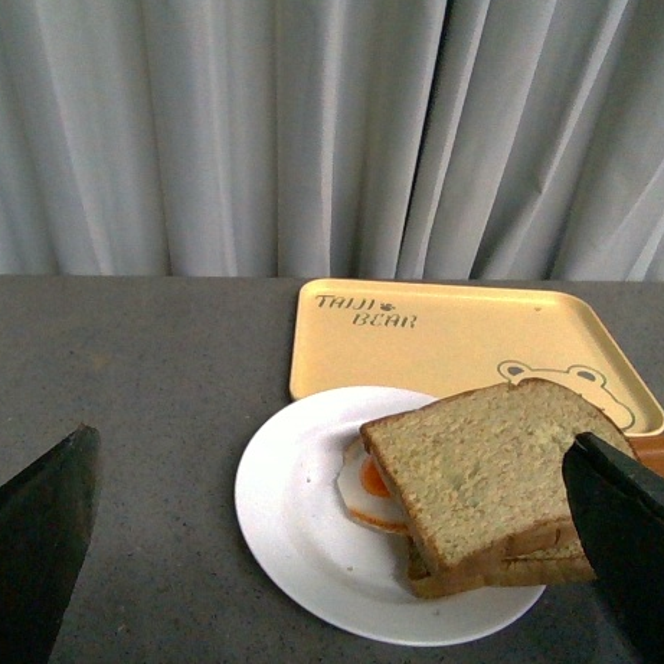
The fried egg at pixel 363,486, left or right of the fingertips, and how much? [centimetres] Answer: From here, 4.9 centimetres to the right.
Give me the fingertip distance to the plate at pixel 293,550. [centimetres] Answer: approx 27.5 centimetres
How far away along the pointing direction is the fried egg at pixel 363,486 from the gripper fingertips? [centimetres] Answer: Looks like 20.2 centimetres.
Where is the fried egg at pixel 363,486 vertically relative to where my hand is pointing, in the wrist camera image? [centimetres] Answer: Looks like 21.5 centimetres down.
